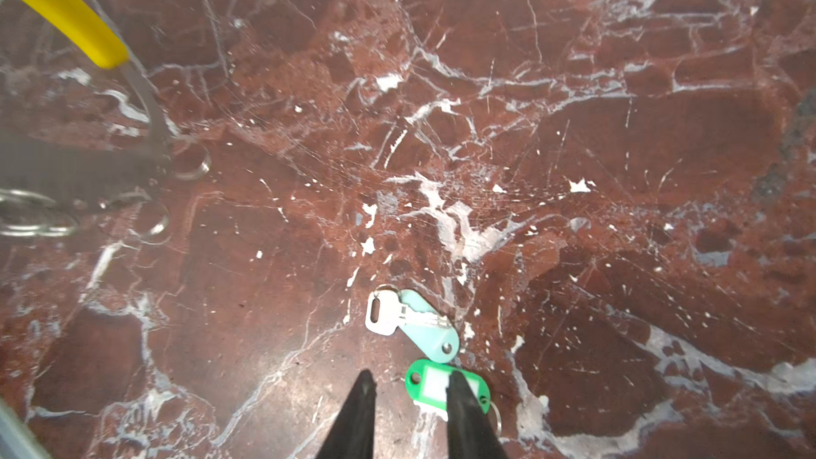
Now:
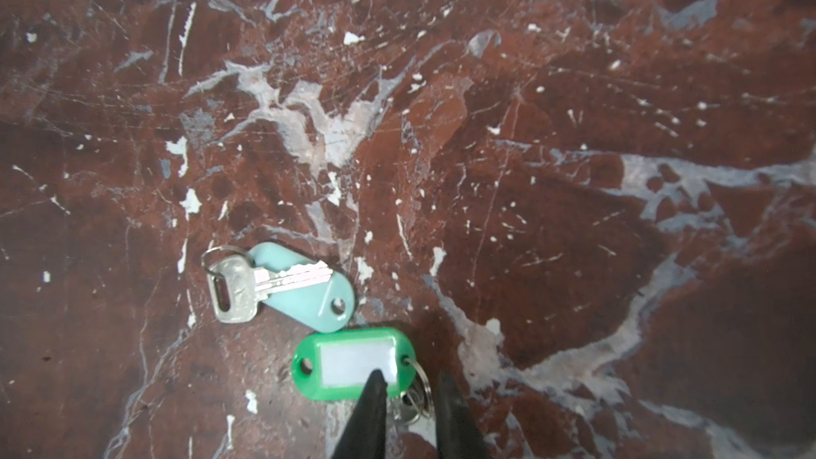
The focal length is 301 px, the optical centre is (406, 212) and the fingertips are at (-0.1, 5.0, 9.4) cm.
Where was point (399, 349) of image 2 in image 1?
[480, 391]
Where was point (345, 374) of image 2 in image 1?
[439, 393]
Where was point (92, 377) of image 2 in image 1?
[268, 330]
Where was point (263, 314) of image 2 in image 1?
[396, 334]
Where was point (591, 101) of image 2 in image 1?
[638, 285]
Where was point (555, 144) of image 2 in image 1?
[610, 302]
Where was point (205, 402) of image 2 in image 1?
[339, 375]
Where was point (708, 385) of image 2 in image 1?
out of view
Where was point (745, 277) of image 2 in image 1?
[714, 433]
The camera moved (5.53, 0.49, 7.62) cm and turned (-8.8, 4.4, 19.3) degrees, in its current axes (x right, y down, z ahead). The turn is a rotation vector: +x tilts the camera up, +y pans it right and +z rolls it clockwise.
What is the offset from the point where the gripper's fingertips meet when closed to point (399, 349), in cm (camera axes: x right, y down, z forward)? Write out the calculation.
In image 1: (480, 391)
Lens distortion: small
With the camera's turn undone = (480, 391) rotated by (8.8, -4.4, -19.3) degrees = (495, 304)
Parallax in x = 495 - 399 = 96 px
Pixels from centre = 495 - 406 = 89 px
Depth = (focal length × move right - pixels from centre × move ahead) / parallax = (301 × 5.53 - 89 × 7.62) / 96 = (1664.53 - 678.18) / 96 = 986.35 / 96 = 10.3 cm
Right of the camera ≈ -0.2 cm
Down from the camera ≈ 4.3 cm
From the fingertips = (right, down, depth) - fingertips = (-0.2, 4.3, 10.3) - (-0.1, 5.0, 9.4) = (-0.1, -0.7, 0.9) cm
Would closing now pinch that exact spot? maybe
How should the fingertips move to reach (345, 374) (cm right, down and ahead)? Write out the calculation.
In image 1: (439, 393)
Lens distortion: small
With the camera's turn undone = (439, 393) rotated by (8.8, -4.4, -19.3) degrees = (460, 319)
Parallax in x = 460 - 345 = 115 px
Pixels from centre = 460 - 406 = 54 px
Depth = (focal length × move right - pixels from centre × move ahead) / parallax = (301 × 5.53 - 54 × 7.62) / 115 = (1664.53 - 411.48) / 115 = 1253.05 / 115 = 10.9 cm
Right of the camera ≈ -2.2 cm
Down from the camera ≈ 5.5 cm
From the fingertips = (right, down, depth) - fingertips = (-2.2, 5.5, 10.9) - (-0.1, 5.0, 9.4) = (-2.1, 0.5, 1.5) cm
Would closing now pinch that exact spot? maybe
